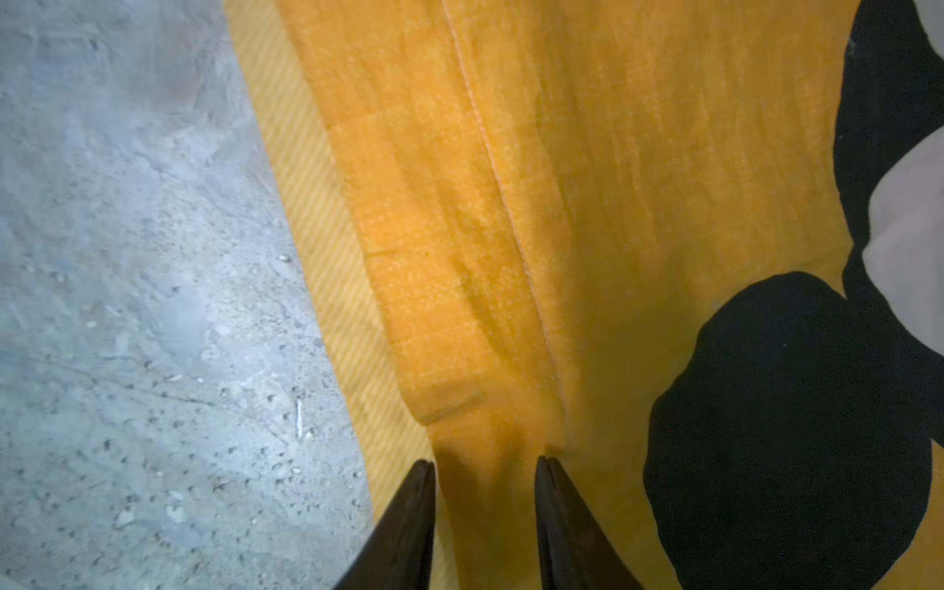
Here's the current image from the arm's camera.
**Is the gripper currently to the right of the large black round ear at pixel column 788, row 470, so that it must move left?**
No

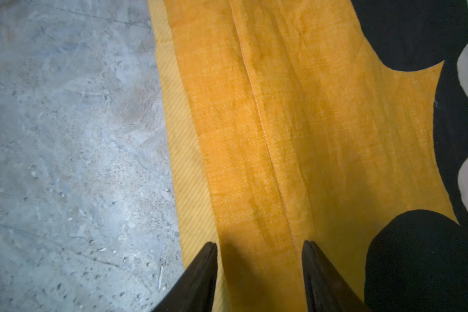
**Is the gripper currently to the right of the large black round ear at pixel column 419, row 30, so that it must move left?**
No

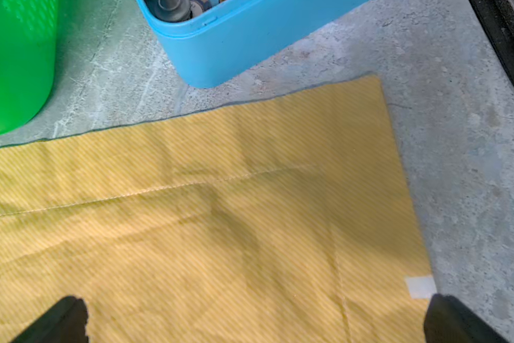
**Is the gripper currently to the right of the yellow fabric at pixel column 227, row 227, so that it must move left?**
Yes

